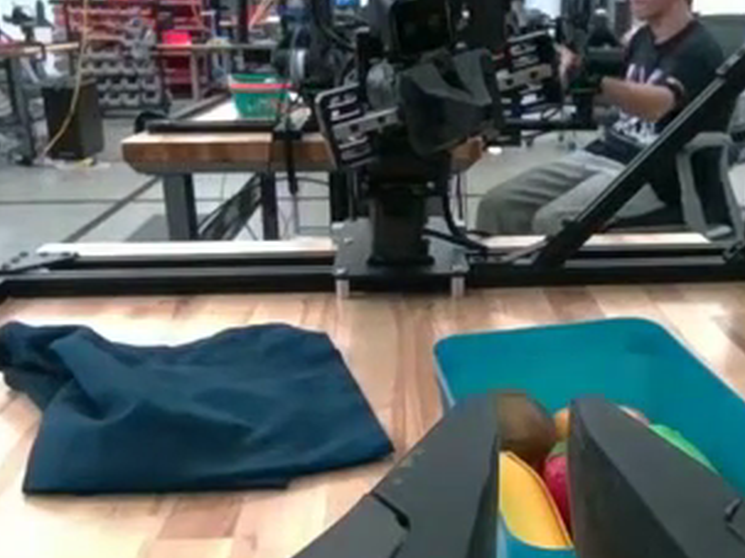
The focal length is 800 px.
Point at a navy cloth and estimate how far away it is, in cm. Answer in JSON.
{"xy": [229, 411], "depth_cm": 50.2}
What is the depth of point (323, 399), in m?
0.536
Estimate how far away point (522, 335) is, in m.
0.434
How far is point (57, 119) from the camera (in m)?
5.179
